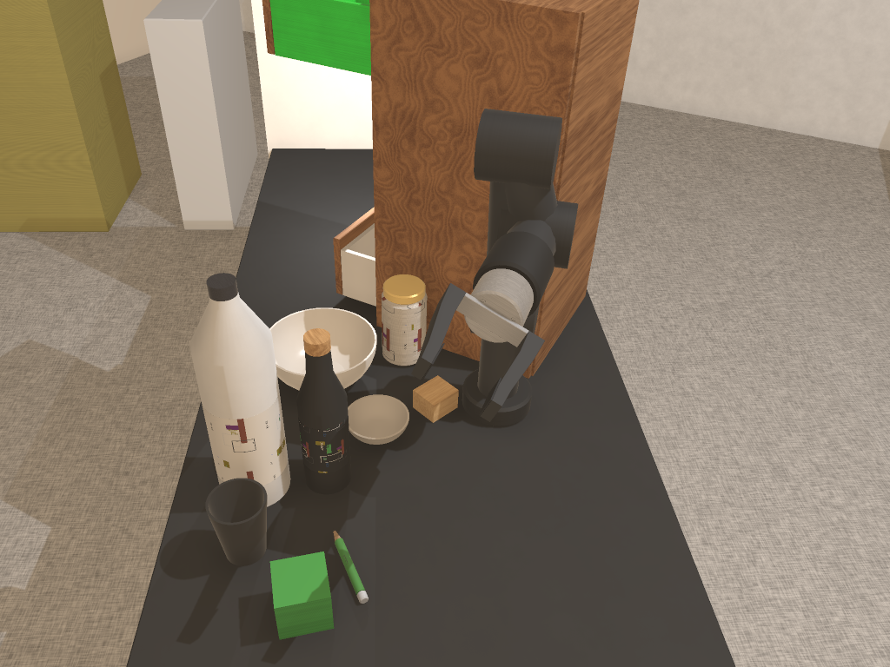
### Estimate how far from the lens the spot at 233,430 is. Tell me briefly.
Estimated at 843 millimeters.

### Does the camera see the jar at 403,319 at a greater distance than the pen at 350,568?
Yes.

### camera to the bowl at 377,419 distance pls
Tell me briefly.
Roughly 1058 millimeters.

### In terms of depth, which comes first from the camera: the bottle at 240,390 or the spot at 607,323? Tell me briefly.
Going with the bottle at 240,390.

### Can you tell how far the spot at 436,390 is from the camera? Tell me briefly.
The spot at 436,390 sits about 1067 millimeters away.

